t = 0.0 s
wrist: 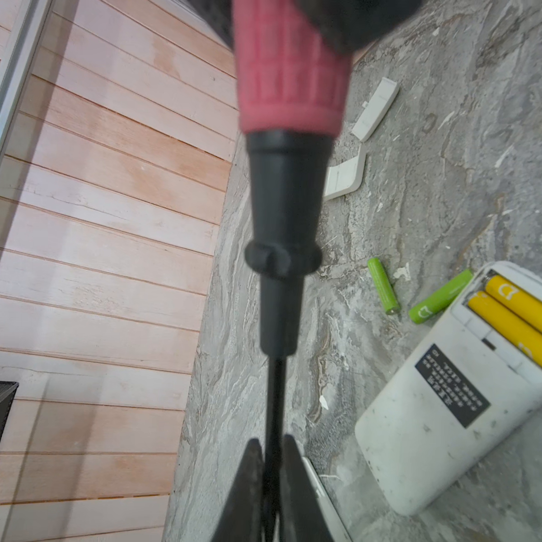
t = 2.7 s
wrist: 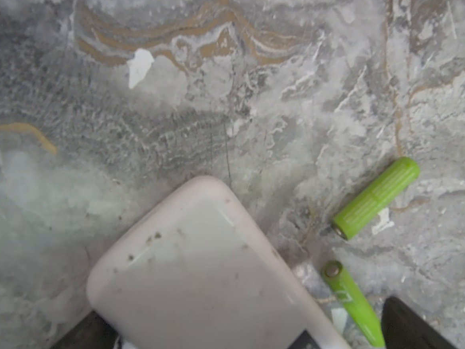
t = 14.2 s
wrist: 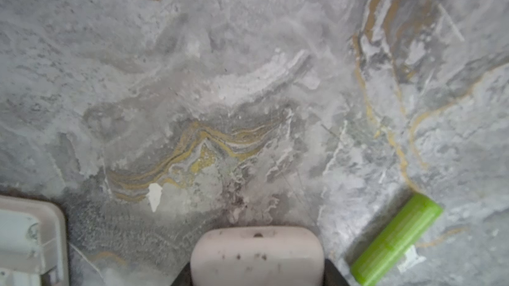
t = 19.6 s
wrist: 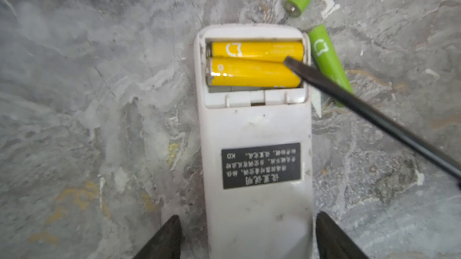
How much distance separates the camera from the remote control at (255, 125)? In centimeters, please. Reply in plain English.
From the viewpoint of this photo, the remote control at (255, 125) is 8.1 cm away.
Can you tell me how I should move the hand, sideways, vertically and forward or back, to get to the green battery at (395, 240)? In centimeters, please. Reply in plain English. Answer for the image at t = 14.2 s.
Measured from the fingertips in the gripper frame, the green battery at (395, 240) lies 5.7 cm to the right, 2.1 cm up and 0.2 cm back.
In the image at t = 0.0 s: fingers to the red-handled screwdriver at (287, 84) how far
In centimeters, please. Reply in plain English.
The gap between the jaw tips and the red-handled screwdriver at (287, 84) is about 9.2 cm.
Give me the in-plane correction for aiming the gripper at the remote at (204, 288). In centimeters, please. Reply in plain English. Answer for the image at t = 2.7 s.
In its own frame, the gripper should go toward the remote at (204, 288) by 1.3 cm to the left and 1.5 cm up.
